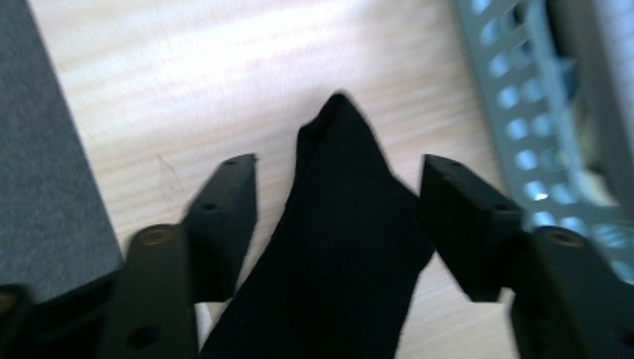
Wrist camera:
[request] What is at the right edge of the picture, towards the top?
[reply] It's a basket or bin with rows of holes in its side.
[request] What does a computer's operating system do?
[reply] It manages the computer's hardware and lets other programs run on it.
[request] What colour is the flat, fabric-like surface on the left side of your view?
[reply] It is dark grey.
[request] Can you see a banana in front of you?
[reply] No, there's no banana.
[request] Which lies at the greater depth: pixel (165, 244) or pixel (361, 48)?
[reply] pixel (361, 48)
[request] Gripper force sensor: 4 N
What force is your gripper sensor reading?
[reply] The gripper force sensor reads 4 N.
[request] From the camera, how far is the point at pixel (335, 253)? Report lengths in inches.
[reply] 6.4 inches
